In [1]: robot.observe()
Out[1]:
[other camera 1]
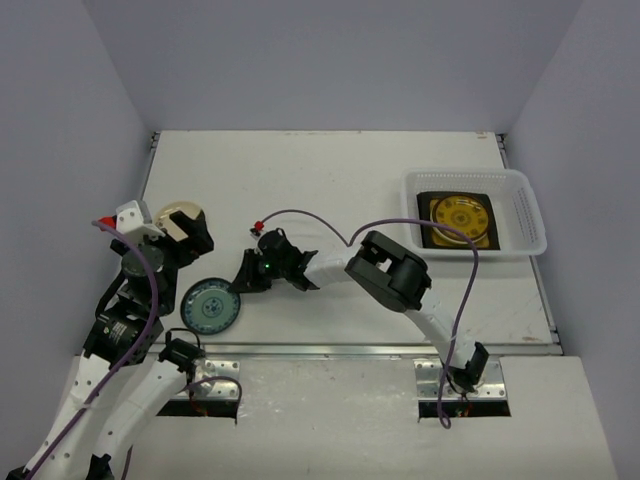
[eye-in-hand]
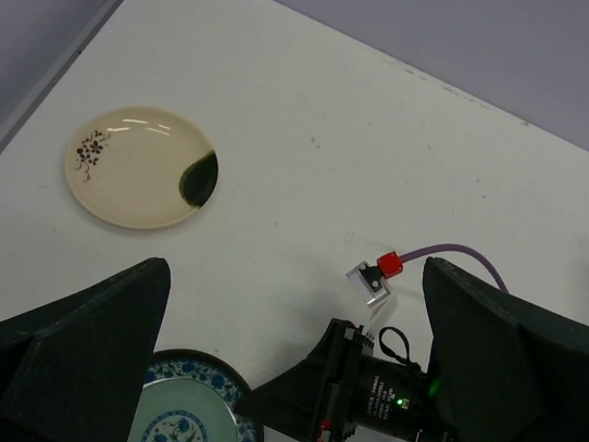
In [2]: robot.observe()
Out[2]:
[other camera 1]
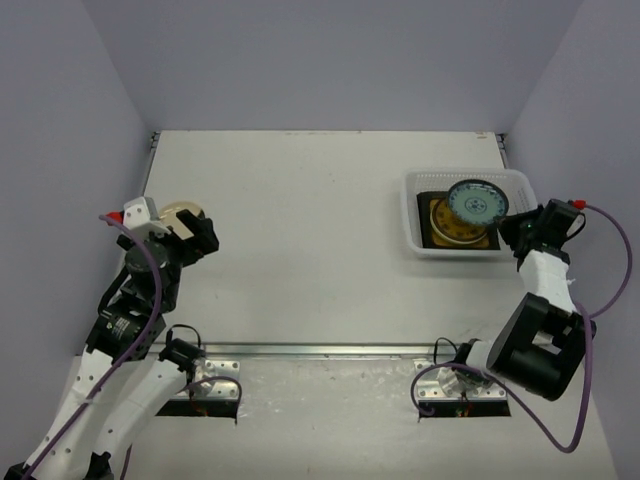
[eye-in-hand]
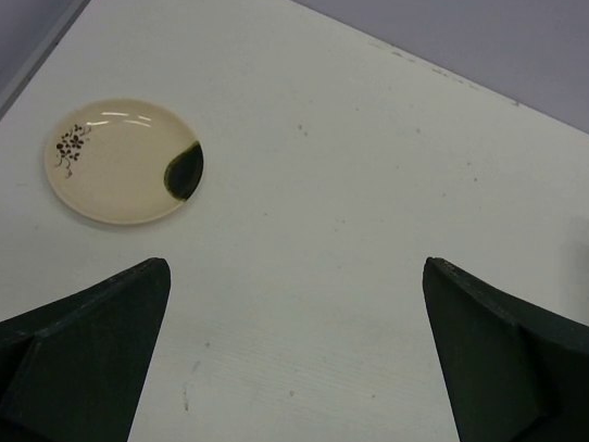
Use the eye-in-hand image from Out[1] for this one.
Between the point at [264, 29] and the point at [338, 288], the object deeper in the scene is the point at [264, 29].
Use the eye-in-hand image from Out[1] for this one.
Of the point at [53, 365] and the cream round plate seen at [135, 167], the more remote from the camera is the cream round plate seen at [135, 167].
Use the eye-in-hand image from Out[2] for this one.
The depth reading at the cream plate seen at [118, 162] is 44.1 centimetres.
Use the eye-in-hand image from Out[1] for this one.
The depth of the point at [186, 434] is 35.7 centimetres.
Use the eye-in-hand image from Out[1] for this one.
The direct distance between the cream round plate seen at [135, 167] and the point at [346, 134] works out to 27.0 centimetres.
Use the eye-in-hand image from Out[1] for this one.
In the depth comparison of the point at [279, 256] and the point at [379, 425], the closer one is the point at [379, 425].
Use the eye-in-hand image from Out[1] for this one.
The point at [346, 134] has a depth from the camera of 56.7 centimetres.
